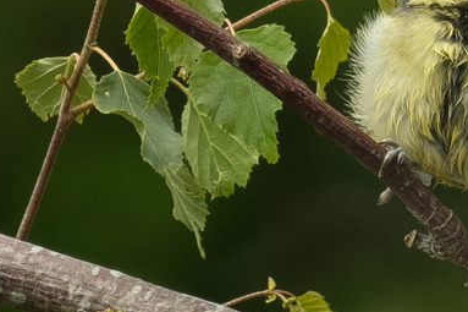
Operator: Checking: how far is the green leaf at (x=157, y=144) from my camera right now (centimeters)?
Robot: 53.8cm.
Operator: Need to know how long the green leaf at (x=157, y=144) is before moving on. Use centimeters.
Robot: 4.8cm.
